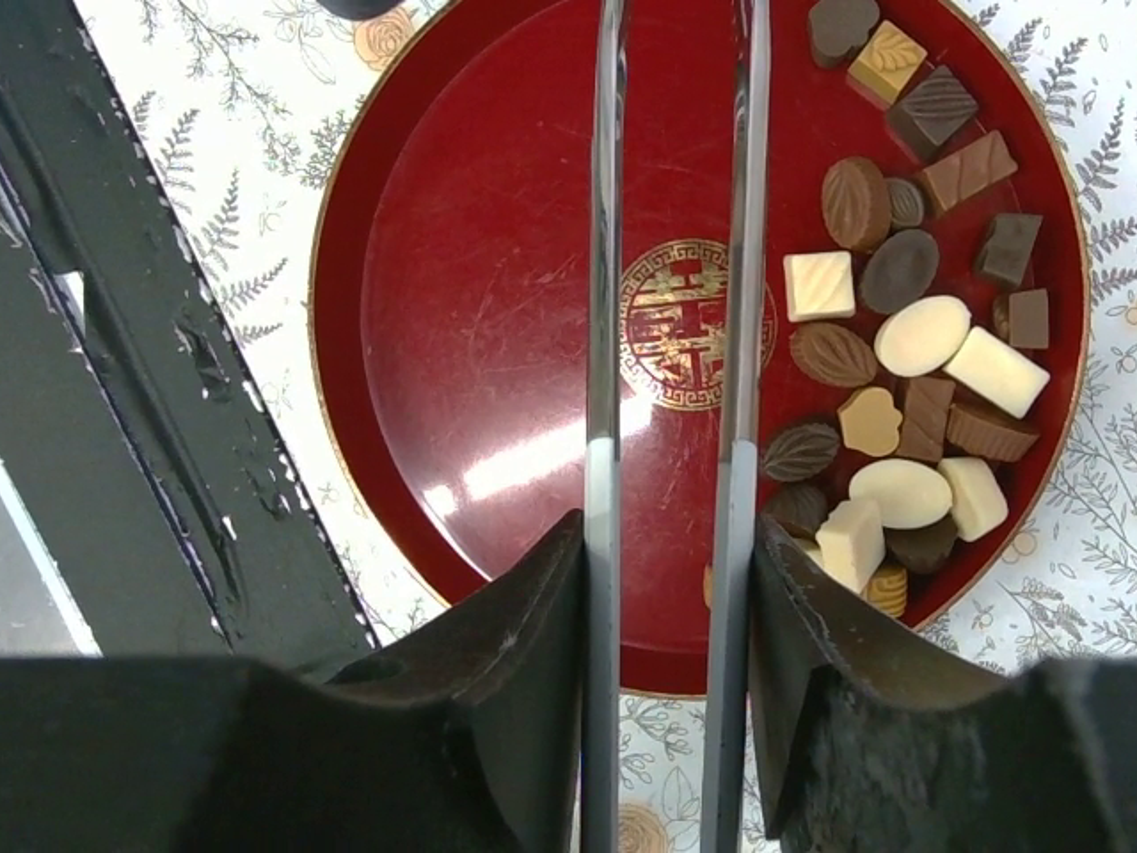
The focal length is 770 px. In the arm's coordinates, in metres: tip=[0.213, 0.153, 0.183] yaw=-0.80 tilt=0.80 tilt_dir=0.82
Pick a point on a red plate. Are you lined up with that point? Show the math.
Red plate: pixel (448, 279)
Where the gripper would land, going straight down: (692, 445)
Gap right in the image: about -0.101 m
Gap up in the image: about 0.069 m
Image right, in the arm's axes = (cos(yaw), sin(yaw)) = (cos(-0.80), sin(-0.80)) = (0.697, -0.717)
Image up, in the arm's axes = (-sin(yaw), cos(yaw)) = (0.717, 0.697)
Move = gap right * image right + gap up * image up = -0.101 * (0.697, -0.717) + 0.069 * (0.717, 0.697) = (-0.021, 0.121) m
Target = tip + move = (0.213, 0.153) + (-0.021, 0.121) = (0.192, 0.274) m
Distance to move = sqrt((-0.021)^2 + 0.121^2) = 0.123 m
Lined up (within 0.02 m)? 0.123 >= 0.02, so no
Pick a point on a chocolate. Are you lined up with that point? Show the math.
Chocolate: pixel (899, 274)
Where the gripper would land, going straight down: (692, 445)
Gap right in the image: about 0.081 m
Gap up in the image: about 0.068 m
Image right, in the arm's axes = (cos(yaw), sin(yaw)) = (cos(-0.80), sin(-0.80)) = (0.697, -0.717)
Image up, in the arm's axes = (-sin(yaw), cos(yaw)) = (0.717, 0.697)
Move = gap right * image right + gap up * image up = 0.081 * (0.697, -0.717) + 0.068 * (0.717, 0.697) = (0.105, -0.011) m
Target = tip + move = (0.213, 0.153) + (0.105, -0.011) = (0.318, 0.142) m
Distance to move = sqrt(0.105^2 + (-0.011)^2) = 0.106 m
Lined up (within 0.02 m)? 0.106 >= 0.02, so no
